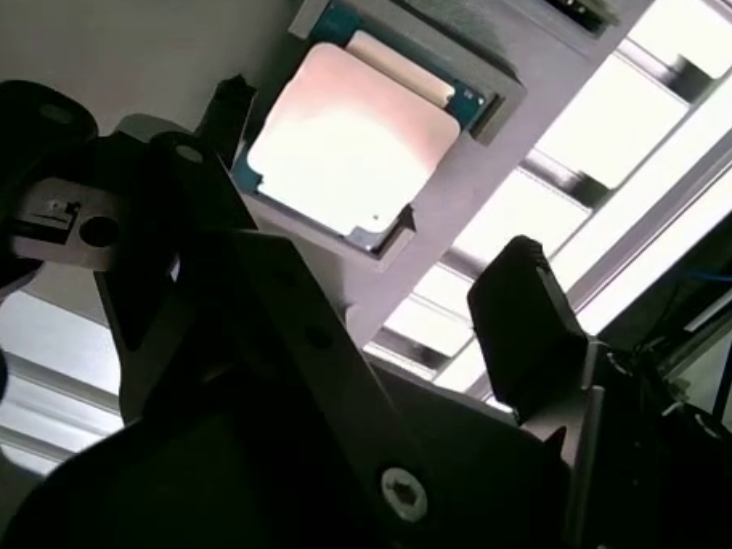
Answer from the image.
Tell me the distance between the spot at pixel (48,201) and the spot at pixel (114,151). Report lengths in mm. A rough figure will do.
Answer: 16 mm
What's the depth to the spot at pixel (142,512)?
a. 111 mm
b. 59 mm
Answer: b. 59 mm
Report the point-to-point distance between the spot at pixel (498,95) and the spot at pixel (681,29).
a. 15 mm
b. 103 mm
c. 29 mm
d. 54 mm
Answer: d. 54 mm
Work out how far the spot at pixel (681,29) is from the camera's viewpoint.
a. 166 mm
b. 94 mm
Answer: a. 166 mm
Which is at less depth: the spot at pixel (687,206) or the spot at pixel (321,400)?
a. the spot at pixel (687,206)
b. the spot at pixel (321,400)
Answer: b. the spot at pixel (321,400)
Determine the distance from the spot at pixel (321,400) to the spot at pixel (687,206).
a. 76 mm
b. 112 mm
c. 166 mm
Answer: c. 166 mm
whats closer to the camera the spot at pixel (498,95) or the spot at pixel (48,201)
a. the spot at pixel (498,95)
b. the spot at pixel (48,201)
Answer: b. the spot at pixel (48,201)
What's the camera's distance to the spot at pixel (114,151)?
a. 66 mm
b. 171 mm
c. 275 mm
d. 106 mm
Answer: d. 106 mm
